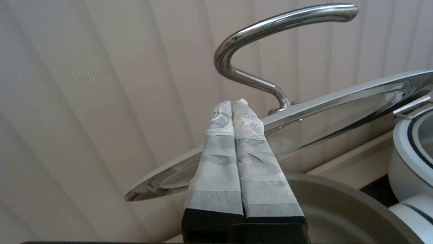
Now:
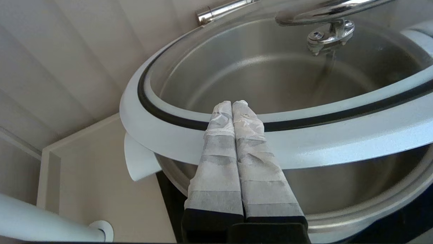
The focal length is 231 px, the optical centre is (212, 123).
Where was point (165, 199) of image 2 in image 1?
out of view
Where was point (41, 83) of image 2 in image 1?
[76, 225]
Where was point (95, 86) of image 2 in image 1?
[122, 223]
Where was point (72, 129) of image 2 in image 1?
out of view
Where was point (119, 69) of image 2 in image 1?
[146, 208]
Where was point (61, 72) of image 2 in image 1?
[95, 215]
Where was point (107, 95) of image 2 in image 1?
[131, 229]
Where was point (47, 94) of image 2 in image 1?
[78, 233]
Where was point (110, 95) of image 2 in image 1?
[134, 229]
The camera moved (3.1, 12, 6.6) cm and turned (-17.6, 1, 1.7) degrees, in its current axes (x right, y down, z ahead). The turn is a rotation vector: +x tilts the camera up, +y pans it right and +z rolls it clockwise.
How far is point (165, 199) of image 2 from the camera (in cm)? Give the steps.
Same point in image 1: out of view, so can't triangulate
Depth ≈ 34.1 cm
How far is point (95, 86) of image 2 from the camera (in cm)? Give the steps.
Same point in image 1: (122, 223)
Lens distortion: small
With the camera's turn undone = (122, 223) rotated by (17.6, -1, -1.7) degrees = (126, 149)
Parallax in y = 149 − 86 = 63 px
Pixels from centre = 149 − 123 = 26 px
Depth = (focal length × move down − pixels from centre × move ahead) / parallax = (231 × 12 − 26 × 6.6) / 63 = (2772 − 171.6) / 63 = 2600.4 / 63 = 41.3 cm
